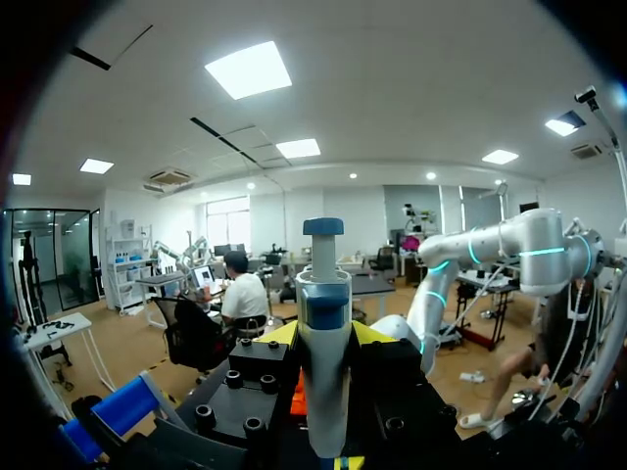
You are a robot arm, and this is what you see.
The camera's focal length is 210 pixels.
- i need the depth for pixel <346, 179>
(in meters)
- approximately 4.667 meters
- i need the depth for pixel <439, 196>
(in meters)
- approximately 5.167 meters
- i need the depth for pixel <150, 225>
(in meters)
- approximately 3.607 meters
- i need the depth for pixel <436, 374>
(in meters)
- approximately 1.398 meters
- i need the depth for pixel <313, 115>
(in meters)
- approximately 2.058 meters
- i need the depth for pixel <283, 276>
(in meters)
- approximately 3.978 meters
